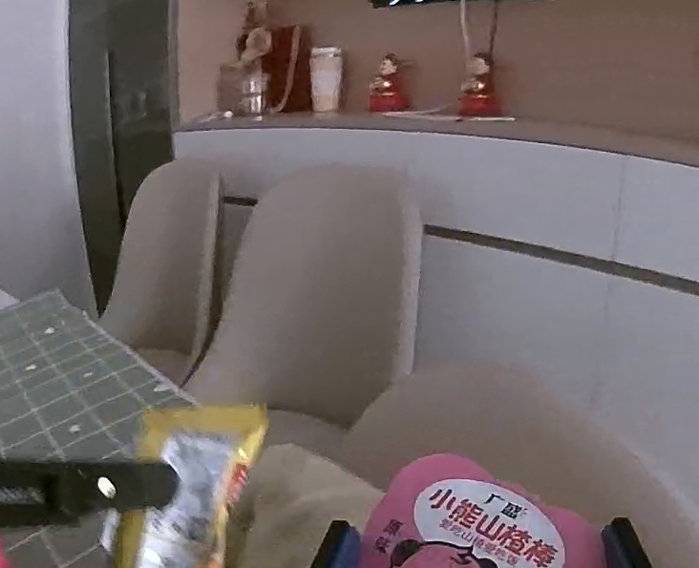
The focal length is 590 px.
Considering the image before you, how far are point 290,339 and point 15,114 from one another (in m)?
1.706

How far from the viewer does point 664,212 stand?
785 millimetres

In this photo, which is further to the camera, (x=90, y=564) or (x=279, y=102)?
(x=279, y=102)

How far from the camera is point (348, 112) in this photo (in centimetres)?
151.1

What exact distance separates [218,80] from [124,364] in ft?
4.080

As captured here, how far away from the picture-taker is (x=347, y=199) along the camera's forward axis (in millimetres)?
1007

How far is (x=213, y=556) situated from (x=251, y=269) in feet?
2.969

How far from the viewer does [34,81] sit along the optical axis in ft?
6.501

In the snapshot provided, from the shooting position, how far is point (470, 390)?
33.6cm

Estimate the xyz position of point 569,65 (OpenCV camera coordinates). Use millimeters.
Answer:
(419, -462, 1089)

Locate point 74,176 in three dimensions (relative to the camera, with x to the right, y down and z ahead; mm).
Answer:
(-1130, -471, 2206)

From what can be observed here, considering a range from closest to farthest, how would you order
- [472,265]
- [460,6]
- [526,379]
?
[526,379]
[472,265]
[460,6]

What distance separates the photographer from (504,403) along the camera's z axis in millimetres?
312

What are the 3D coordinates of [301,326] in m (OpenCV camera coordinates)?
(-0.085, 0.072, 1.038)

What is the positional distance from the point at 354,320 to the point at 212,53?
1.062m

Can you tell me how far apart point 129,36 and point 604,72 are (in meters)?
1.416

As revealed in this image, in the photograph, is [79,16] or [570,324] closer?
[570,324]

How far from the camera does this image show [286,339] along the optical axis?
1.058 m

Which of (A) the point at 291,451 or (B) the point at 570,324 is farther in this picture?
(B) the point at 570,324

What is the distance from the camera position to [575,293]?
3.003ft

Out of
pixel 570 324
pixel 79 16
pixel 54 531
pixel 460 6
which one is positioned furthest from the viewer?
pixel 79 16

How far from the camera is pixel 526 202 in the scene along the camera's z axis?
3.090 feet

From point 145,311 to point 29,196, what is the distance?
114.9 centimetres
